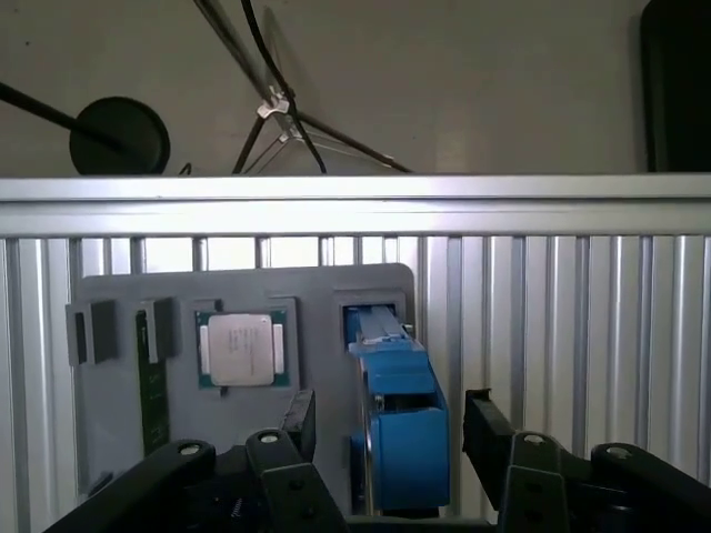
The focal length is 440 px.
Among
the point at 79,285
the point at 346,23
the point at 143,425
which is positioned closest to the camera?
the point at 143,425

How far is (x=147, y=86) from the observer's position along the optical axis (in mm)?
1107

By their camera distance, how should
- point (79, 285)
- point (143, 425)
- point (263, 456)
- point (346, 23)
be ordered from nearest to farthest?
point (263, 456) → point (143, 425) → point (79, 285) → point (346, 23)

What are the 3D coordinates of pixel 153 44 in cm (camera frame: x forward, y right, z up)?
(110.7, -51.2, 58.0)

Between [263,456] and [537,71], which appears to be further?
[537,71]

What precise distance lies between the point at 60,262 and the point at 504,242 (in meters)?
0.282

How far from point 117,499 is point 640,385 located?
30.1 cm

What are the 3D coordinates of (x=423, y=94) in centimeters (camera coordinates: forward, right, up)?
(110.9, 17.4, 45.0)

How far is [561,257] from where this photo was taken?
0.915 feet

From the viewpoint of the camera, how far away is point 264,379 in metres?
0.258

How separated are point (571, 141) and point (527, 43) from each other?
27.6 centimetres

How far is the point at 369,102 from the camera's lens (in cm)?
110.7

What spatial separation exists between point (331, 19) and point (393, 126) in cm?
31.5

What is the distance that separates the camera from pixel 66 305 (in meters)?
0.248

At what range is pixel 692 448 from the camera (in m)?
0.277

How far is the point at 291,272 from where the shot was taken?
267mm

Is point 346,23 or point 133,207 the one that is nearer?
point 133,207

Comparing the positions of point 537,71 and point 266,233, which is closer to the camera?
point 266,233

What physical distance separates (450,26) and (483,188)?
3.370 ft

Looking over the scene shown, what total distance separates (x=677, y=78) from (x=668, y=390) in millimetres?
1074

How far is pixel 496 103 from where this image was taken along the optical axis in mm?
1111

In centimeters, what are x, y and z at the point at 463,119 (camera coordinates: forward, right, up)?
(110.9, 27.5, 38.8)

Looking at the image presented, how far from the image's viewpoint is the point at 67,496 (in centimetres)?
27.6
